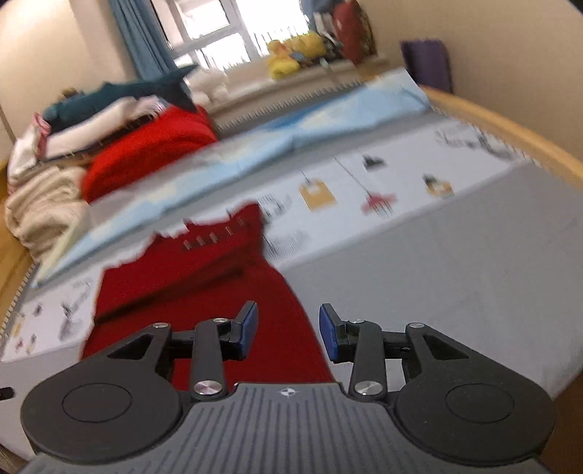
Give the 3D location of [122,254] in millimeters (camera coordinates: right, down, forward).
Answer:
(-506, 25, 722)

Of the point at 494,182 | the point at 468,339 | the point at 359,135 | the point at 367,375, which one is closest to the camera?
the point at 367,375

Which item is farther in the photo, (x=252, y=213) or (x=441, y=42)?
(x=441, y=42)

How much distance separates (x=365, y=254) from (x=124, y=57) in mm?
2027

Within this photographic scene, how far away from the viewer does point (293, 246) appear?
50.5 cm

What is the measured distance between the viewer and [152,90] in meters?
0.890

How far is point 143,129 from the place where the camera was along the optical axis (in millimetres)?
876

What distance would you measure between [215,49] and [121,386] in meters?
2.413

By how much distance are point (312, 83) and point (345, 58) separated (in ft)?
0.847

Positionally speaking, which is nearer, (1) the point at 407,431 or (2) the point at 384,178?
(1) the point at 407,431

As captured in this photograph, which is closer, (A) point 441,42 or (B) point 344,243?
(B) point 344,243

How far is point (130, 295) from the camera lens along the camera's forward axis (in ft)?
1.613

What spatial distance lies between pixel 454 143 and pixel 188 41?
2.161 metres

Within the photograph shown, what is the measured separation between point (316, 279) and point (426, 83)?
120.7cm

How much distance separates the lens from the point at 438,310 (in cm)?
31.5

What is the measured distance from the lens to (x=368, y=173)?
1.975 ft

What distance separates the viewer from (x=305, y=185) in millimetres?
652

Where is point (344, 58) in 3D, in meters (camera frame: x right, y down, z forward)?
(0.309, -1.035, 1.233)

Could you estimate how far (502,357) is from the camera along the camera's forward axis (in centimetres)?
23.4

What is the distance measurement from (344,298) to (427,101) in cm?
77.7

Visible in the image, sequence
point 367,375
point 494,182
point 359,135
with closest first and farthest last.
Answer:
point 367,375 < point 494,182 < point 359,135

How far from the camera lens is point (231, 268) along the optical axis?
475 mm

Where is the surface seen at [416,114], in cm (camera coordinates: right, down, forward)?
(42.8, -44.2, 76.9)
